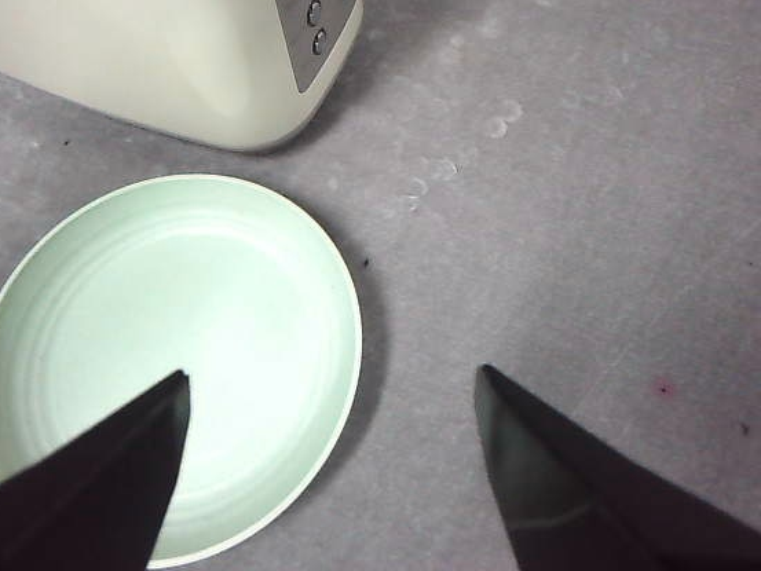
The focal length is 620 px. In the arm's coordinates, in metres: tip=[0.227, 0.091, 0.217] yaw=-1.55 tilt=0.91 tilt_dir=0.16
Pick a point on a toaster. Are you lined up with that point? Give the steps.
Toaster: pixel (202, 26)
Going straight down, the gripper lands at: (398, 514)
Gap right in the image: about -0.071 m
Gap up in the image: about 0.187 m
Image right, in the arm's axes = (cos(yaw), sin(yaw)) = (cos(-1.55), sin(-1.55)) = (0.021, -1.000)
Image up, in the arm's axes = (-sin(yaw), cos(yaw)) = (1.000, 0.021)
Move = gap right * image right + gap up * image up = -0.071 * (0.021, -1.000) + 0.187 * (1.000, 0.021) = (0.186, 0.075) m
Target = tip + move = (0.227, 0.091) + (0.186, 0.075) = (0.413, 0.166) m
Length of the move = sqrt(0.186^2 + 0.075^2) = 0.201 m
Lined up (within 0.02 m)? 0.201 >= 0.02, so no
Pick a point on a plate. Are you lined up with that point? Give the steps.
Plate: pixel (205, 275)
Going straight down, the gripper lands at: (398, 514)
Gap right in the image: about -0.104 m
Gap up in the image: about 0.124 m
Image right, in the arm's axes = (cos(yaw), sin(yaw)) = (cos(-1.55), sin(-1.55)) = (0.021, -1.000)
Image up, in the arm's axes = (-sin(yaw), cos(yaw)) = (1.000, 0.021)
Move = gap right * image right + gap up * image up = -0.104 * (0.021, -1.000) + 0.124 * (1.000, 0.021) = (0.122, 0.107) m
Target = tip + move = (0.227, 0.091) + (0.122, 0.107) = (0.349, 0.198) m
Length of the move = sqrt(0.122^2 + 0.107^2) = 0.162 m
Lined up (within 0.02 m)? 0.162 >= 0.02, so no
